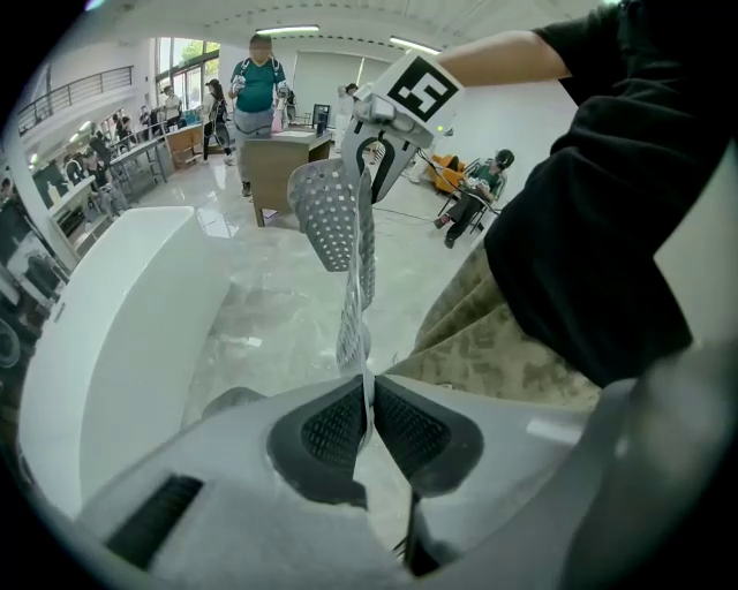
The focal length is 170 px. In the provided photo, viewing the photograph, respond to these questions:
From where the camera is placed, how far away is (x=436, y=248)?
1.66 metres

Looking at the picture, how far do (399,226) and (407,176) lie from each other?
1.87 metres

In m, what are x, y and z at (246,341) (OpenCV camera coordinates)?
(-0.642, 0.254, 0.774)

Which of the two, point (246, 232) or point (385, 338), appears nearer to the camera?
point (385, 338)

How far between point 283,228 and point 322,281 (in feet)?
2.15

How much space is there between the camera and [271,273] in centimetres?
104.7

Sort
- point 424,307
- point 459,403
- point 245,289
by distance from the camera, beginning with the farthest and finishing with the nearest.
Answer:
point 424,307, point 245,289, point 459,403

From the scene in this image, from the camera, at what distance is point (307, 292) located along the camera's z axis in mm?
1031

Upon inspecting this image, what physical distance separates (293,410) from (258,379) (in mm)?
879

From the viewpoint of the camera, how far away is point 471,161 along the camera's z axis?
2525 mm

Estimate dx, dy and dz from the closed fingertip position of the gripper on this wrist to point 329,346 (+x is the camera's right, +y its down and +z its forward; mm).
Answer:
(-223, 227, 765)

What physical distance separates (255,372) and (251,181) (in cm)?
122.0

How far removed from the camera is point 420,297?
1226 mm

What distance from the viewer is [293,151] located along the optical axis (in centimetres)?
82.9

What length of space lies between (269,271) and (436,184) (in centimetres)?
293.3

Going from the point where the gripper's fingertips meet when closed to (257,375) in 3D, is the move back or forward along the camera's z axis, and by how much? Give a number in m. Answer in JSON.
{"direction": "forward", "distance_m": 0.592}

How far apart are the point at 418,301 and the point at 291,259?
36.96 inches

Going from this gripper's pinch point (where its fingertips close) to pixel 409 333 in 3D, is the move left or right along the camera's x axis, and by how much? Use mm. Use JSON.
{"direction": "right", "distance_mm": 235}

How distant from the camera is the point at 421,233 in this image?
68.98 inches

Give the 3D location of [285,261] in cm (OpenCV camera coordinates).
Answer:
(-58.8, -22.1, 112.8)

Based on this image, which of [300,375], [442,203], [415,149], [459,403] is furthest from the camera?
[442,203]

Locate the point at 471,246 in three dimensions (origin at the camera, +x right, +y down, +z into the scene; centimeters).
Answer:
(121.6, -56.6, 189.9)

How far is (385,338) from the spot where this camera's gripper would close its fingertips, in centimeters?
90.5

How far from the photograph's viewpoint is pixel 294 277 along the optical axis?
3.519 feet

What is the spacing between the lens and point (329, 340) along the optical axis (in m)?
0.89

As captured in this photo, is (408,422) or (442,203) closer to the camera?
(408,422)

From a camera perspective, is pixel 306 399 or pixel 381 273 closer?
pixel 306 399
